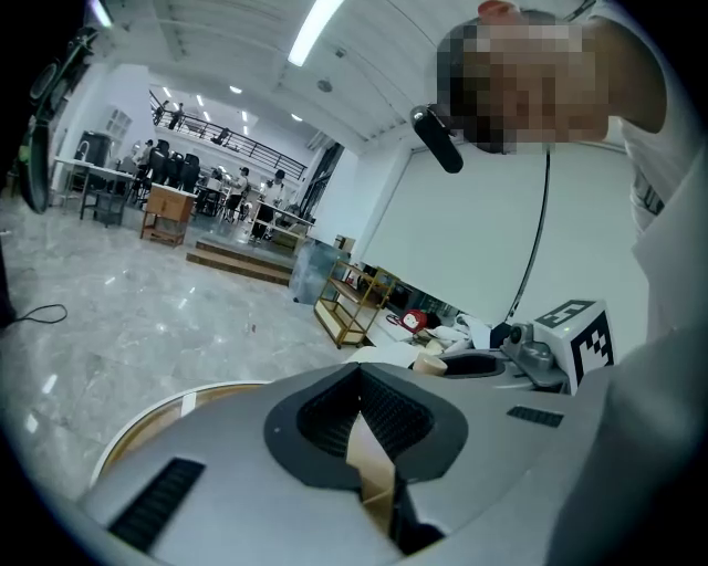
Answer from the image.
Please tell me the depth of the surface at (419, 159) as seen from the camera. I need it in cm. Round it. 185cm.
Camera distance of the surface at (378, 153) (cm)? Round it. Roughly 229cm from the viewpoint.
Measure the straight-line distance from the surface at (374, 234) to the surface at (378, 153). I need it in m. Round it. The distance is about 1.45m.
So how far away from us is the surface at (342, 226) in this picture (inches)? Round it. Somewhere near 101in.
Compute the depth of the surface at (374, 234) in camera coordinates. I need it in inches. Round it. 85in, roughly.
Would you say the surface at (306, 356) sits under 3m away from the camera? yep
